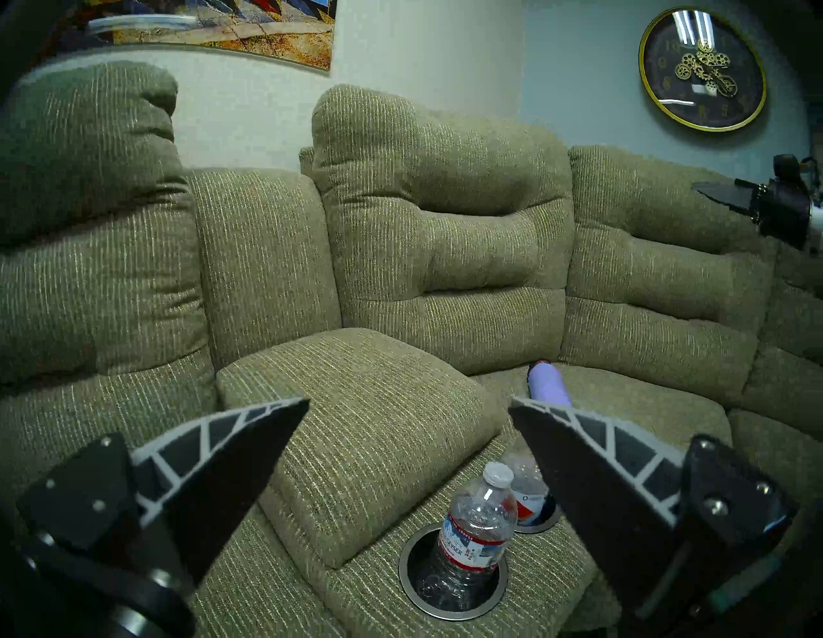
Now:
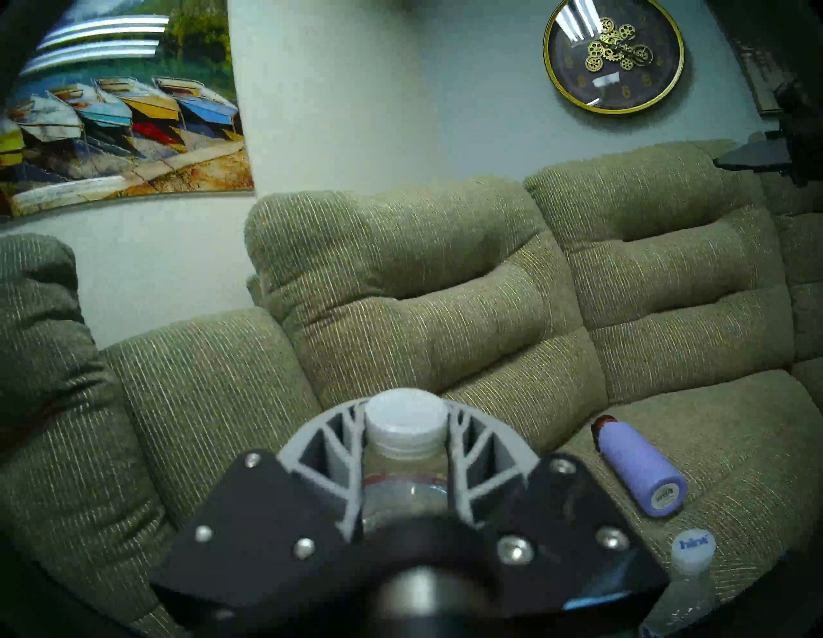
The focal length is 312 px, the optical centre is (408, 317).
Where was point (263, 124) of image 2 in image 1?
[356, 15]
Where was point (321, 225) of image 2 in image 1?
[380, 124]
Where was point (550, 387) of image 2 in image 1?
[512, 322]
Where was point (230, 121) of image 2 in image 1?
[327, 4]
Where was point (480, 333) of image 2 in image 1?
[475, 260]
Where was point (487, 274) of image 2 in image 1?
[502, 216]
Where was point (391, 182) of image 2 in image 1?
[455, 102]
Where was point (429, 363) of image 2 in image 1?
[427, 266]
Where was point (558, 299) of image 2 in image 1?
[551, 259]
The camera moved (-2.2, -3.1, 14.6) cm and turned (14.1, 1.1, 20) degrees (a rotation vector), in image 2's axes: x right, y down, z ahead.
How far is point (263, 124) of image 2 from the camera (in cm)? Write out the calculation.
Match in image 1: (356, 15)
Lens distortion: too large to triangulate
Depth by eye ≈ 87.1 cm
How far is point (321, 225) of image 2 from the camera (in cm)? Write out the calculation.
Match in image 1: (380, 124)
Lens distortion: too large to triangulate
Depth by eye ≈ 54.6 cm
